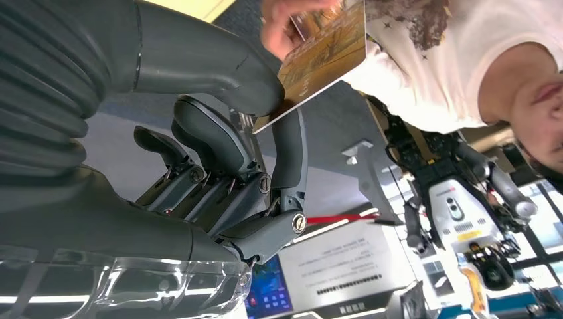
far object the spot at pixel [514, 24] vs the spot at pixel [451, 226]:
spot at pixel [451, 226]
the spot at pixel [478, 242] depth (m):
1.5
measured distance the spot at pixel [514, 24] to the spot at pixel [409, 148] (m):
1.4
